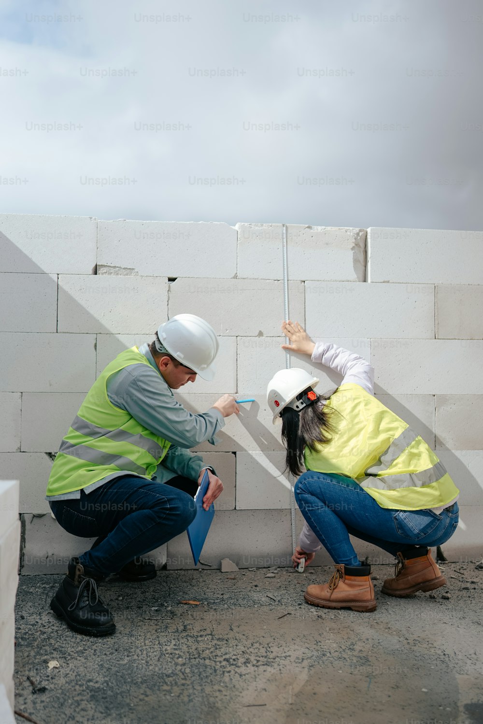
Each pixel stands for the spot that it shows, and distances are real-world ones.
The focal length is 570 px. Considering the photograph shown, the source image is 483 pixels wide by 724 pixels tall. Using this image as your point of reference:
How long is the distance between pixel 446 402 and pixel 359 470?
50.7 inches

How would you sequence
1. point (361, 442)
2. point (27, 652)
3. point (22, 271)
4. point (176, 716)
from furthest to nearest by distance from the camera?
1. point (22, 271)
2. point (361, 442)
3. point (27, 652)
4. point (176, 716)

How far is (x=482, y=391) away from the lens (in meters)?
3.83

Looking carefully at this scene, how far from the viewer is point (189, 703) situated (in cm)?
202

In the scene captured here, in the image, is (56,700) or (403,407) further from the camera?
(403,407)

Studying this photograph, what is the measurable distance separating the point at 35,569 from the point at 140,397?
146 cm

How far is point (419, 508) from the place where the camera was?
279 centimetres

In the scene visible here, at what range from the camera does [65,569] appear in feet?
11.2

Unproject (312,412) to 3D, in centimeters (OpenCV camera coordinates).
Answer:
(36, 26, 291)

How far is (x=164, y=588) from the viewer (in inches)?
126

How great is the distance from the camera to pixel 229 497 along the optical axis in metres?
3.56

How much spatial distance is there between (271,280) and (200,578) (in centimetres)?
190

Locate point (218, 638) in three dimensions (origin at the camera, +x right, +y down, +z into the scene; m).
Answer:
(-0.10, 1.24, 2.54)

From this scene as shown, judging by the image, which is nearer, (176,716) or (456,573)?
(176,716)

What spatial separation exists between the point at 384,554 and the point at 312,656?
144cm

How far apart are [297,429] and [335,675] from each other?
1.15 m

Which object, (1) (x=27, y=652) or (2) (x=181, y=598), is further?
(2) (x=181, y=598)

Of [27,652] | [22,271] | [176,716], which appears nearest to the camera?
[176,716]

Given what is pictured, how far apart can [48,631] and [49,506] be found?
0.93 metres

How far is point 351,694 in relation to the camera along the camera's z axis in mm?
2100

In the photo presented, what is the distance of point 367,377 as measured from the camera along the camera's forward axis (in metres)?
3.38

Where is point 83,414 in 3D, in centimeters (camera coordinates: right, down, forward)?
(-79, 27, 285)

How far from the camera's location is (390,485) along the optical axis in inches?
110
